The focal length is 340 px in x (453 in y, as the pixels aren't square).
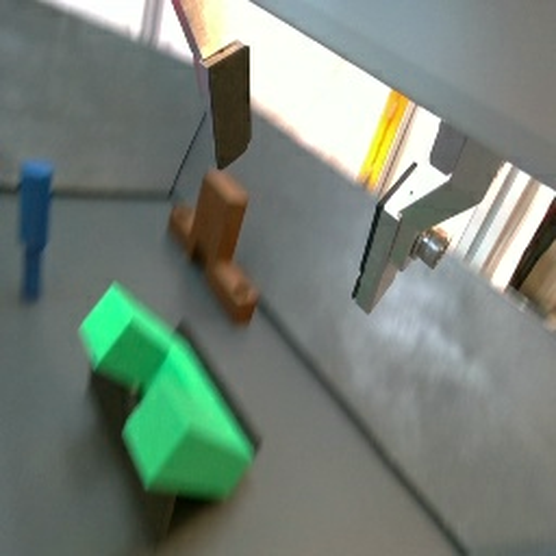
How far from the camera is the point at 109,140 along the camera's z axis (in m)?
0.513

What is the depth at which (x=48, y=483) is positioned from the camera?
0.731ft

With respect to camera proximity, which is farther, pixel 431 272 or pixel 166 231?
pixel 166 231

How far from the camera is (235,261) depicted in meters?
0.503

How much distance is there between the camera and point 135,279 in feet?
1.331

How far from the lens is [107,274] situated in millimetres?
390

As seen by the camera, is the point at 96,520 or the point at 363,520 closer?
the point at 96,520

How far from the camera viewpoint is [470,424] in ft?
1.138

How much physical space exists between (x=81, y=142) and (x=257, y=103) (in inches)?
12.56

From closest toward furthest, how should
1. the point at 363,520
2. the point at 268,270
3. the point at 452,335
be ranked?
the point at 363,520
the point at 452,335
the point at 268,270

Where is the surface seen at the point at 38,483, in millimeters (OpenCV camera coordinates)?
(-153, 100, 220)

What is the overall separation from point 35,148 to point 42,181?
215 mm

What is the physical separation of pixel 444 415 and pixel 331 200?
0.850 ft

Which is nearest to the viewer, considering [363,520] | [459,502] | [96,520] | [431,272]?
[96,520]

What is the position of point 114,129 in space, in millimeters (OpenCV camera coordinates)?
(-242, -174, 518)

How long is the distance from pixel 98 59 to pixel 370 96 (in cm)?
42.3

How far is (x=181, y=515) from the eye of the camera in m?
0.240

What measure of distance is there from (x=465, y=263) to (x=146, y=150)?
0.489 metres

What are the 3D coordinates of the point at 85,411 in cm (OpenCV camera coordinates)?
(-14.6, 7.8, 26.6)

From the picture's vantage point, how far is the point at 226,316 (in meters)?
0.420

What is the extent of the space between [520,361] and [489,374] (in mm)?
33

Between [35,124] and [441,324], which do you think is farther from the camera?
[35,124]

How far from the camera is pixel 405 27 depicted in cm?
6.6
